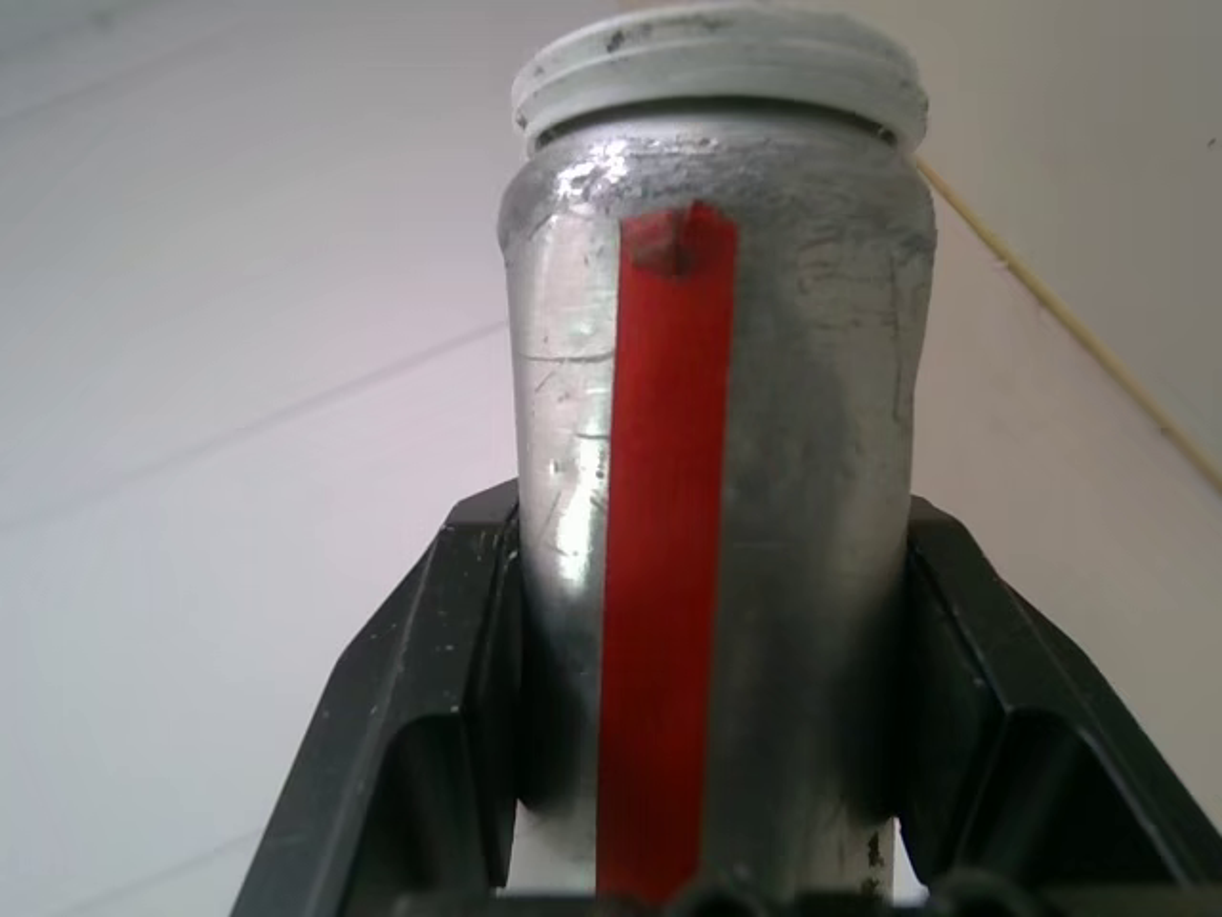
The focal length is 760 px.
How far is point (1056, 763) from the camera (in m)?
0.058
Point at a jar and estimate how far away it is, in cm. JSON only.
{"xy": [716, 476], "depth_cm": 6.1}
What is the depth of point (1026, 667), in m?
0.060
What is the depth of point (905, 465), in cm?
6.9
